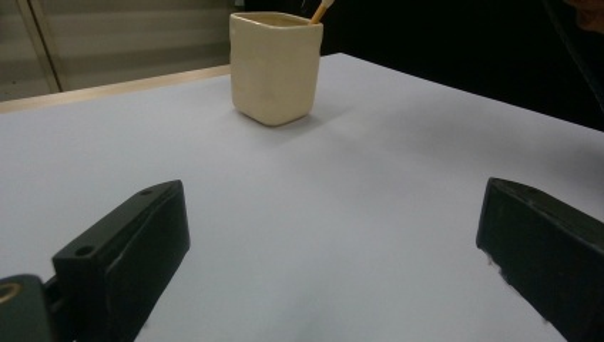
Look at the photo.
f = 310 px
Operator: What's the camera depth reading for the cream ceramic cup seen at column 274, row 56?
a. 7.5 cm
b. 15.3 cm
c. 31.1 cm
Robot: c.
